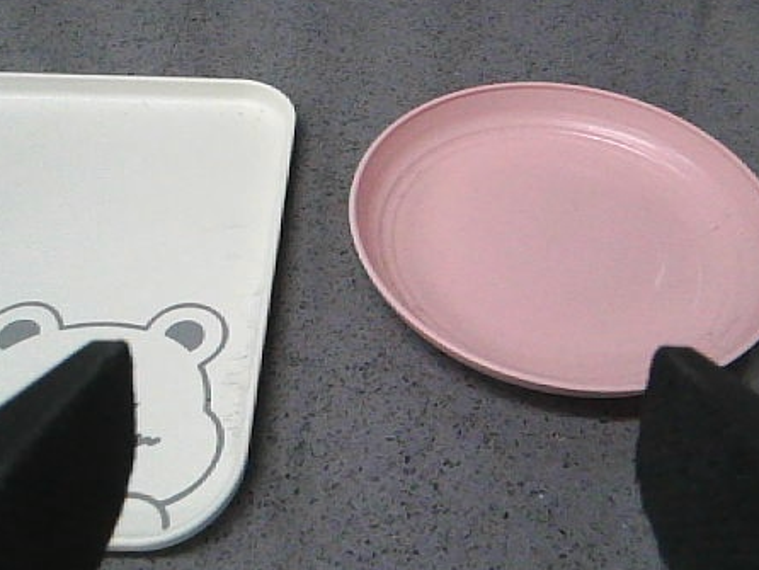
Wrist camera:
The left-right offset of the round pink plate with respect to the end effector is 8.2 cm right.
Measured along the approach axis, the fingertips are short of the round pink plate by 27.7 cm.
